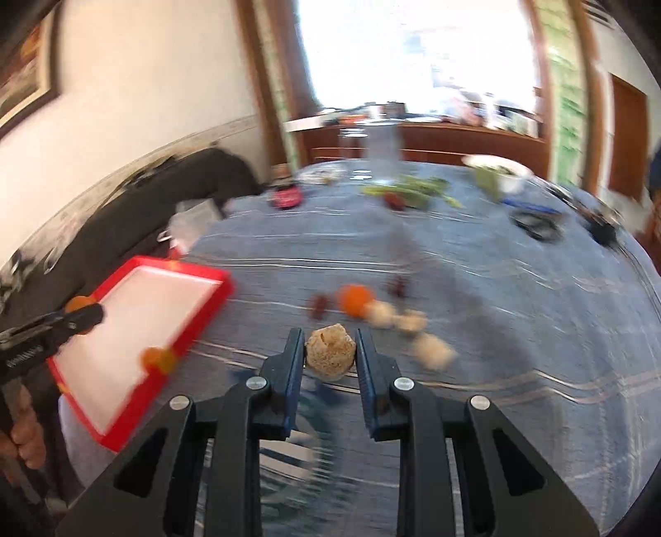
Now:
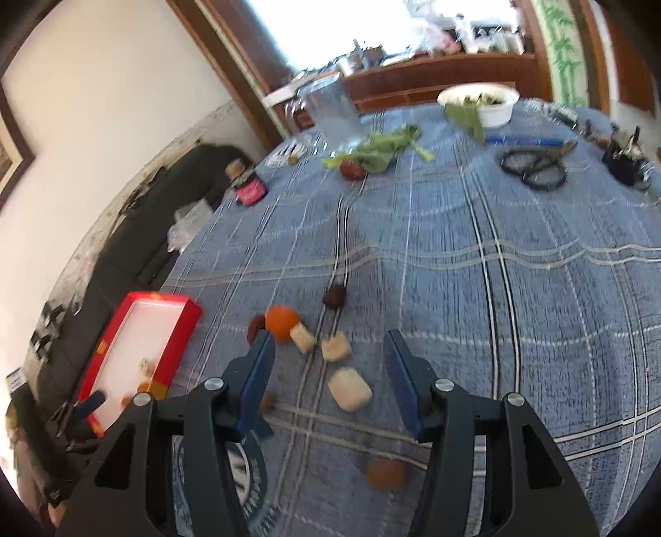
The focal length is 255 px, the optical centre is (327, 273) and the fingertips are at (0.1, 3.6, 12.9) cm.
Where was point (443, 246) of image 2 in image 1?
[481, 264]
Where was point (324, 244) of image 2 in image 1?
[377, 249]
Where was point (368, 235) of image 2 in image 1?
[424, 246]
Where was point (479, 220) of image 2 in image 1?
[503, 251]
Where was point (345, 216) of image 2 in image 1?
[395, 232]
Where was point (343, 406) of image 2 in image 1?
[425, 366]
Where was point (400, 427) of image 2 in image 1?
[475, 381]
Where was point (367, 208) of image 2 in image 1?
[415, 229]
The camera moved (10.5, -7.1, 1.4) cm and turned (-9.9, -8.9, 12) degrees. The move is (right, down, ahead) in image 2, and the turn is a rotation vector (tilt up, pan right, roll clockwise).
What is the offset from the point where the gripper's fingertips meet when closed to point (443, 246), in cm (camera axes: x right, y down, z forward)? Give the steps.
Match in image 1: (481, 264)
Lens distortion: too large to triangulate
Estimated depth ≈ 21.7 cm
Right of the camera ≈ 10.7 cm
Down from the camera ≈ -2.5 cm
Offset = (right, down, depth) - fingertips = (10.7, -2.5, 21.7) - (0.1, 3.6, 12.9) = (10.6, -6.1, 8.8) cm
Would closing now pinch that exact spot? no
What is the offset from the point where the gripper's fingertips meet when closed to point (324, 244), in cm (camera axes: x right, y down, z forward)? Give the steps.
Match in image 1: (377, 249)
Lens distortion: small
Without the rotation = (377, 249) rotated by (9.9, 8.9, -12) degrees = (411, 186)
Disparity in x = 411 - 324 = 87 px
Pixels from centre = 411 - 327 = 84 px
Depth = (focal length * move right - pixels from centre * move ahead) / disparity = (255 * 10.5 - 84 * 1.4) / 87 = (2677.5 - 117.6) / 87 = 2559.9 / 87 = 29.4 cm
Right of the camera = (x - centre x) * depth / focal length = (324 - 327) * 29.4 / 255 = -0.3 cm
Down from the camera = (y - centre y) * depth / focal length = (244 - 273) * 29.4 / 255 = -3.3 cm
Offset = (right, down, depth) - fingertips = (-0.3, -3.3, 29.4) - (0.1, 3.6, 12.9) = (-0.4, -6.9, 16.5) cm
Would closing now pinch that exact spot? no
